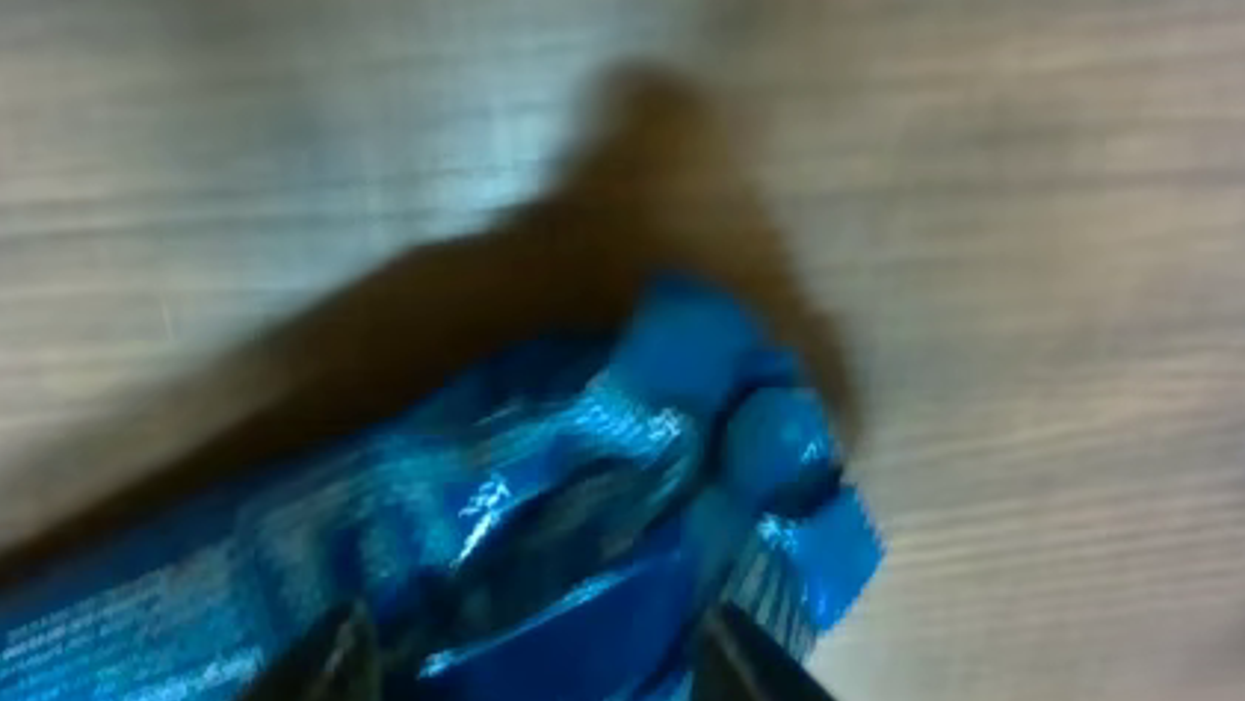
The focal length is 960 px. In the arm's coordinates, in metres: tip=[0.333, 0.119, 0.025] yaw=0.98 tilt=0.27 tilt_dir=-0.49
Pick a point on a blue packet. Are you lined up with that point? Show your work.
Blue packet: pixel (607, 492)
Spot straight below the gripper: (526, 600)
Gap right in the picture ≈ 0.008 m
Gap up in the picture ≈ 0.008 m
Picture right, in the arm's axes = (cos(yaw), sin(yaw)) = (cos(0.98), sin(0.98)) = (0.557, 0.830)
Picture up, in the arm's axes = (-sin(yaw), cos(yaw)) = (-0.830, 0.557)
Move = gap right × picture right + gap up × picture up = 0.008 × (0.557, 0.830) + 0.008 × (-0.830, 0.557) = (-0.002, 0.011) m
New position = tip + move = (0.333, 0.119) + (-0.002, 0.011) = (0.331, 0.130) m
Distance to move = √((-0.002)² + 0.011²) = 0.011 m
Lined up (within 0.02 m)? 0.011 < 0.02, so yes
